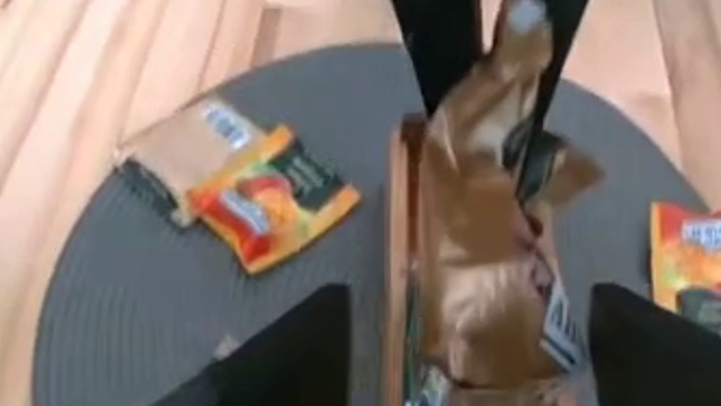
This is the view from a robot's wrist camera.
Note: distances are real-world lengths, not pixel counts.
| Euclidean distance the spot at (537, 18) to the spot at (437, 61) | 18 millimetres |
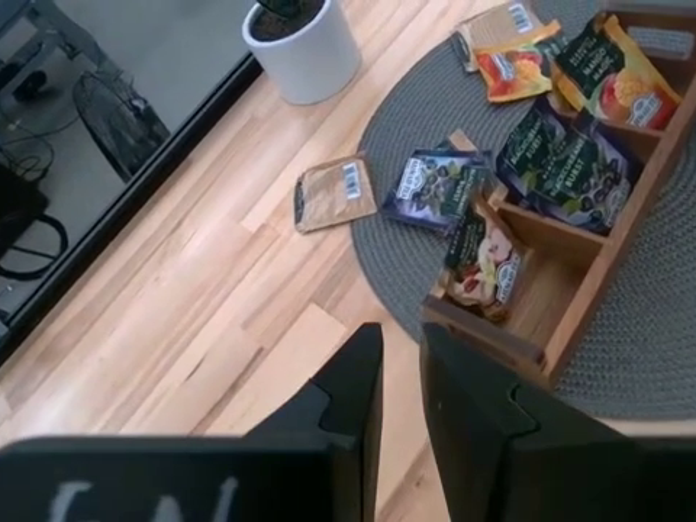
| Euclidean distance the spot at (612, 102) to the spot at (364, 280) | 206 millimetres |
